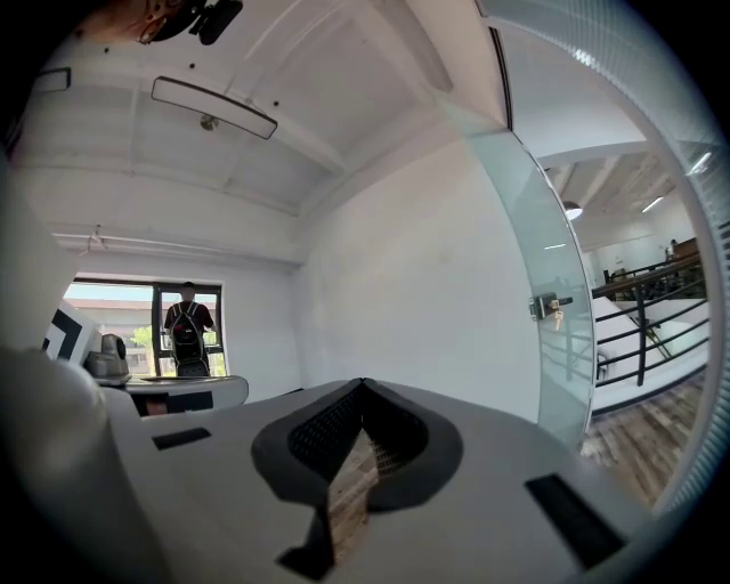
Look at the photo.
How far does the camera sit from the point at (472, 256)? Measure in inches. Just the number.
45.6
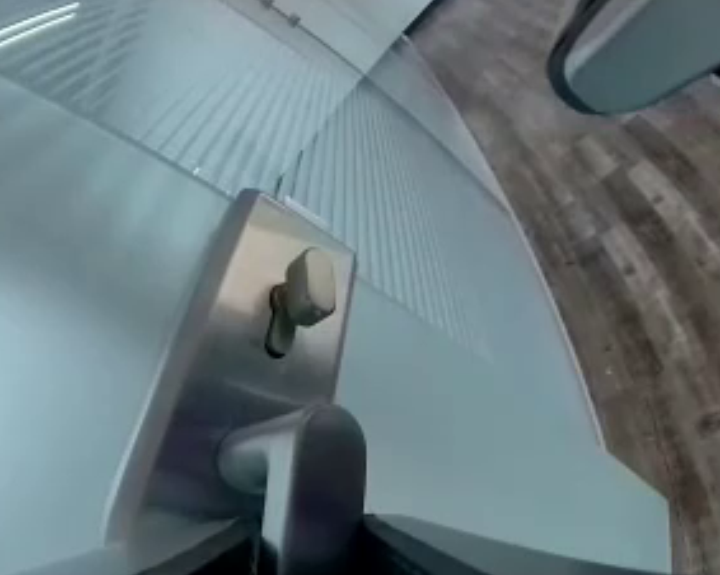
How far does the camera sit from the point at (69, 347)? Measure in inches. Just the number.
7.9
